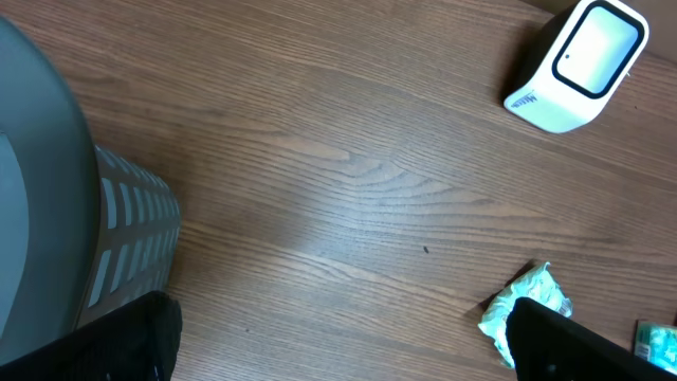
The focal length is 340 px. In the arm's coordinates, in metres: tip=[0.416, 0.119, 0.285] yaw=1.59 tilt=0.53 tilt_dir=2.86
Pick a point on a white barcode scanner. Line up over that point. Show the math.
White barcode scanner: pixel (590, 41)
Where the gripper would land: (294, 234)
Gap right in the picture ≈ 0.302 m
Gap up in the picture ≈ 0.205 m
Picture right, in the arm's axes = (cos(yaw), sin(yaw)) = (cos(1.59), sin(1.59)) = (-0.019, 1.000)
Picture up, in the arm's axes = (-sin(yaw), cos(yaw)) = (-1.000, -0.019)
Move = gap right × picture right + gap up × picture up = 0.302 × (-0.019, 1.000) + 0.205 × (-1.000, -0.019) = (-0.211, 0.298) m
New position = tip + move = (0.416, 0.119) + (-0.211, 0.298) = (0.205, 0.417) m
Distance to move = √((-0.211)² + 0.298²) = 0.365 m
Lined up to begin with (within 0.02 m)? 0.365 ≥ 0.02, so no
